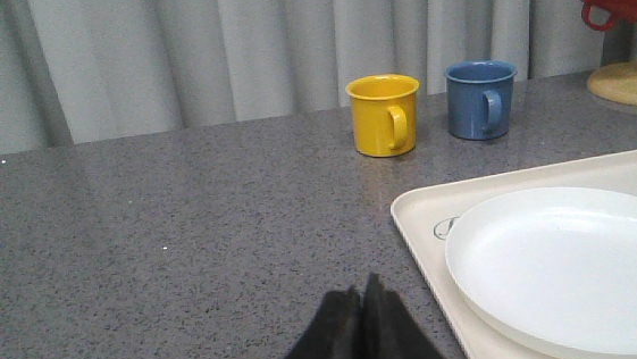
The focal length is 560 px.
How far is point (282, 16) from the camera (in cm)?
68.4
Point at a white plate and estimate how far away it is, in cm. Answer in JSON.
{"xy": [596, 277], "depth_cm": 38.7}
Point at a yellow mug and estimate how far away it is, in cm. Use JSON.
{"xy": [382, 98], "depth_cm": 56.0}
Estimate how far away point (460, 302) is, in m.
0.376
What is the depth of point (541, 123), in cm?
65.0
